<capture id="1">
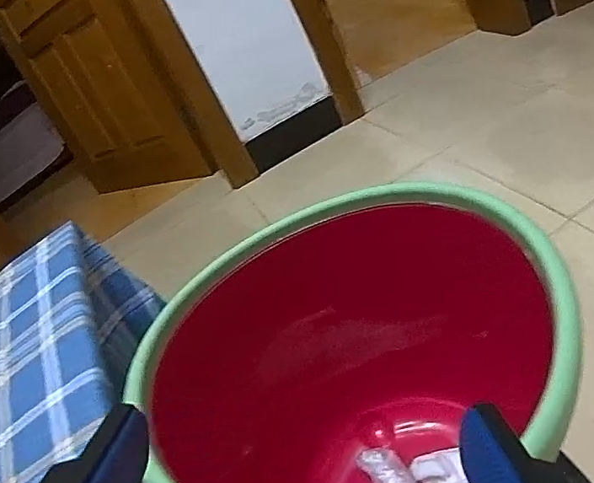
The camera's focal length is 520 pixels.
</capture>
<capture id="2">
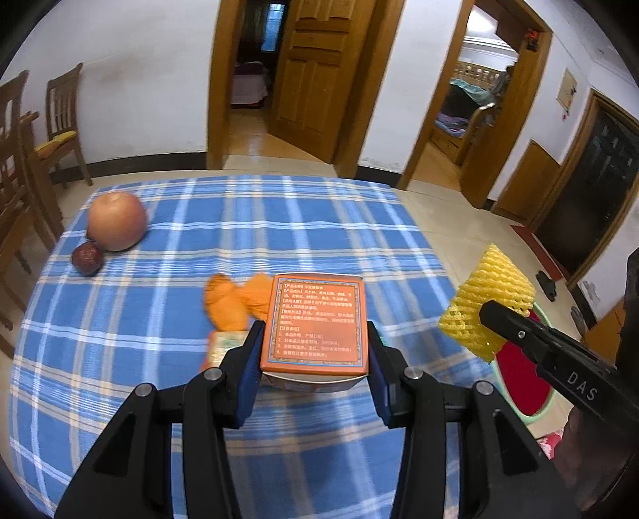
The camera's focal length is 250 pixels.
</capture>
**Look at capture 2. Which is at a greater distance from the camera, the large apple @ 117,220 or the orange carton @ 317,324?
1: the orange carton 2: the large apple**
2

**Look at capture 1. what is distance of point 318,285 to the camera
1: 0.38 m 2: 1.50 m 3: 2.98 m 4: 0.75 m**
1

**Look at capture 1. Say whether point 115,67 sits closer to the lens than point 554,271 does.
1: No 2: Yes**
1

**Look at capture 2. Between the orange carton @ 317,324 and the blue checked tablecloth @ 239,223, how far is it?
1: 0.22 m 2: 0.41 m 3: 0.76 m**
1

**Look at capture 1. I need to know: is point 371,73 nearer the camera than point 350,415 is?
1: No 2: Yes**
1

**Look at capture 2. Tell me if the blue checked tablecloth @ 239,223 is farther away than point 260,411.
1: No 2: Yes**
2

